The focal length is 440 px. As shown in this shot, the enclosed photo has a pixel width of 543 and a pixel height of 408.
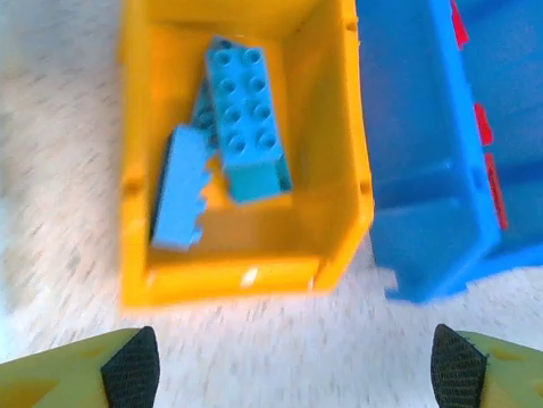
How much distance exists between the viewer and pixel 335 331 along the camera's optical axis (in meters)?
0.29

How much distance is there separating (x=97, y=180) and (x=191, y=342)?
0.11m

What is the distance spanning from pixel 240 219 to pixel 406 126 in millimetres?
114

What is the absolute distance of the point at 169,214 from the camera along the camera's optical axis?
0.754ft

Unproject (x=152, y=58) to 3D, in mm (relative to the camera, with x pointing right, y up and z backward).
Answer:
(-71, 88, -266)

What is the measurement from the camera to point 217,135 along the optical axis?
0.24 metres

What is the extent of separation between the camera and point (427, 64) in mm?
223

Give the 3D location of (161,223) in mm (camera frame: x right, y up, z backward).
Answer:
(-56, -10, -228)

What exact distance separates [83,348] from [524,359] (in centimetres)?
7.7

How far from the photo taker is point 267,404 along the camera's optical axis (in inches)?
10.73

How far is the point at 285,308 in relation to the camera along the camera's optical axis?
0.932 feet

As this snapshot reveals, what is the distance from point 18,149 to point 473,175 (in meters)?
0.23

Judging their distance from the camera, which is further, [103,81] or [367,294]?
[367,294]

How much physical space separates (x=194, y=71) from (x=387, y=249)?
0.17m

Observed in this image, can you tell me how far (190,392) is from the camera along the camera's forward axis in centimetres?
25.7

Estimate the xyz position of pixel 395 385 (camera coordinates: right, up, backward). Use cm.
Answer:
(8.7, -12.7, -30.7)

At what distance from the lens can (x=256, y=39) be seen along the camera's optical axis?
0.29 m

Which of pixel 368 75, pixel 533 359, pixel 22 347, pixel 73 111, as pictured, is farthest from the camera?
pixel 368 75

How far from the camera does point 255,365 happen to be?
0.27 m

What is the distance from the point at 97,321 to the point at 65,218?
0.06 m

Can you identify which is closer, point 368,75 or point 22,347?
point 22,347

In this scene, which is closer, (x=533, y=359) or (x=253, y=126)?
(x=533, y=359)

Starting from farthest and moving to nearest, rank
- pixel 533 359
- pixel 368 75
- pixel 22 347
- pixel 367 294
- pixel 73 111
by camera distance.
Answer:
pixel 367 294 → pixel 368 75 → pixel 73 111 → pixel 22 347 → pixel 533 359
